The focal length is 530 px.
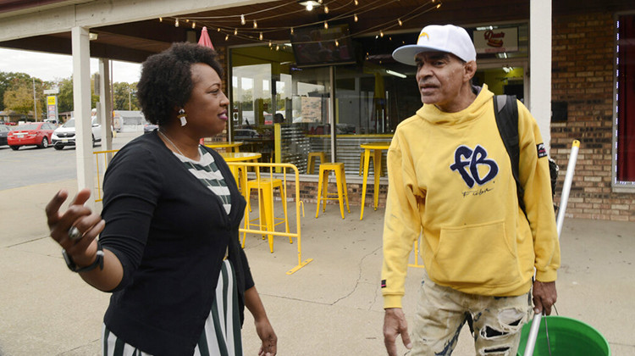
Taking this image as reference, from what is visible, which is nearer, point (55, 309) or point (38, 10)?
point (55, 309)

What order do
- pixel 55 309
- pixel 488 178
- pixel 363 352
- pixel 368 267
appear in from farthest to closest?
pixel 368 267, pixel 55 309, pixel 363 352, pixel 488 178

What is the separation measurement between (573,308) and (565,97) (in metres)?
3.99

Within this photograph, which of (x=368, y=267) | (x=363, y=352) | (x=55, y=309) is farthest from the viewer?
(x=368, y=267)

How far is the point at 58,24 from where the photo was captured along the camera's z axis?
762 centimetres

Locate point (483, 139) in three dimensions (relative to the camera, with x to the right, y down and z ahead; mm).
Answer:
(644, -149, 2047)

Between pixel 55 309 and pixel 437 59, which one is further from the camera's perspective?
pixel 55 309

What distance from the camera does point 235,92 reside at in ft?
33.6

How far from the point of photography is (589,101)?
7273mm

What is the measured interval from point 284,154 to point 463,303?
783cm

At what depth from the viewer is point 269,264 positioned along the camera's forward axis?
5805 mm

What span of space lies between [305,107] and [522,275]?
25.3ft

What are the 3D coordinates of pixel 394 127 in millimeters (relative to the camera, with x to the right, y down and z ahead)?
(1281, -842, 8836)

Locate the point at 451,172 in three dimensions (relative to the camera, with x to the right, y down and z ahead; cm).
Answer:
(52, -2, 204)

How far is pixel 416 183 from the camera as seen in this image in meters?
2.15

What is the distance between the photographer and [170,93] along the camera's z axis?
183 cm

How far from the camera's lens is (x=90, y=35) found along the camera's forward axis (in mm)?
8242

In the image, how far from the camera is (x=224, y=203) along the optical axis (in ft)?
6.10

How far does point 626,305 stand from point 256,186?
3951mm

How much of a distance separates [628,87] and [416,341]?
6.61 metres

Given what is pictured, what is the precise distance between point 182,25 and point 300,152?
314 centimetres

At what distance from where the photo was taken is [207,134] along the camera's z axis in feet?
6.49
